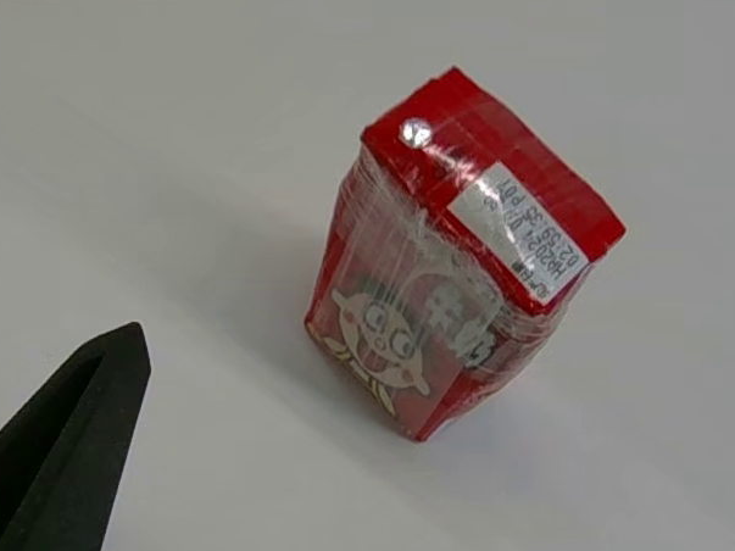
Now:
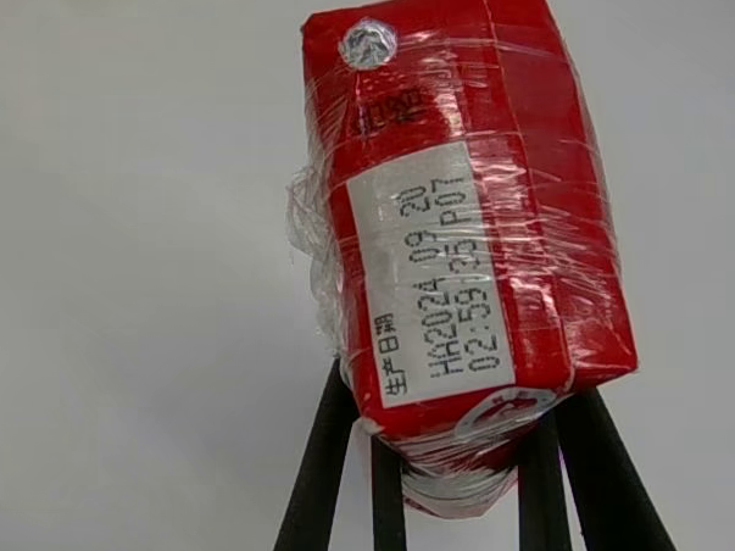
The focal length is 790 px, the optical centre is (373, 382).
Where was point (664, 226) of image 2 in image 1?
[696, 93]
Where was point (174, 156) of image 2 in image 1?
[278, 57]
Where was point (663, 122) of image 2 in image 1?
[683, 5]
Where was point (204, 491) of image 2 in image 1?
hidden
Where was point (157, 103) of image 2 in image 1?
[254, 13]
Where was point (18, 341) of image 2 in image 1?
[180, 216]
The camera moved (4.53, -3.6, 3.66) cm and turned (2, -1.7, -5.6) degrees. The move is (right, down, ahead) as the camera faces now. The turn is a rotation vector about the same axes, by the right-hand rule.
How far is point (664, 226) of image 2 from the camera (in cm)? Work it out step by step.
Match in image 1: (696, 93)
Lens distortion: small
Without the rotation = (696, 93) rotated by (-2, 1.7, 5.6) degrees = (745, 154)
Disparity in x = 745 - 664 = 81 px
Pixels from centre = 745 - 373 = 372 px
Depth = (focal length * move right - pixels from centre * move ahead) / disparity = (790 * 4.53 - 372 * 3.66) / 81 = (3578.7 - 1361.52) / 81 = 2217.18 / 81 = 27.4 cm
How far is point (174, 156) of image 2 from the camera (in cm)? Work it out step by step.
Match in image 1: (278, 57)
Lens distortion: small
Without the rotation = (278, 57) rotated by (-2, 1.7, 5.6) degrees = (333, 83)
Disparity in x = 333 - 174 = 159 px
Pixels from centre = 333 - 373 = -40 px
Depth = (focal length * move right - pixels from centre * move ahead) / disparity = (790 * 4.53 - (-40) * 3.66) / 159 = (3578.7 - (-146.4)) / 159 = 3725.1 / 159 = 23.4 cm
